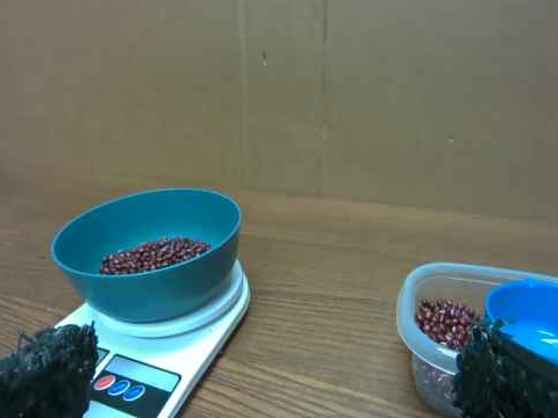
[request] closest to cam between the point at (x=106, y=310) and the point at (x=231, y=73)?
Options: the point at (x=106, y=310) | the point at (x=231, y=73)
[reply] the point at (x=106, y=310)
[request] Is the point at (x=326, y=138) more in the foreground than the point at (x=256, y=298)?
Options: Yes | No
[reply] No
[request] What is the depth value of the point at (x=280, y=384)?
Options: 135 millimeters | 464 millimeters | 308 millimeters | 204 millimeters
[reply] 308 millimeters
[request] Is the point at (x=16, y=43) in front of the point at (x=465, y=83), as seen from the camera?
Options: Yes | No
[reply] No
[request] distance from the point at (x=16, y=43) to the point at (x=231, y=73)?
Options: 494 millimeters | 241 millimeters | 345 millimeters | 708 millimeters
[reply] 494 millimeters
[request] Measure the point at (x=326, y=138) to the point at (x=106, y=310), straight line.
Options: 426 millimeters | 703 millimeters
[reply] 426 millimeters
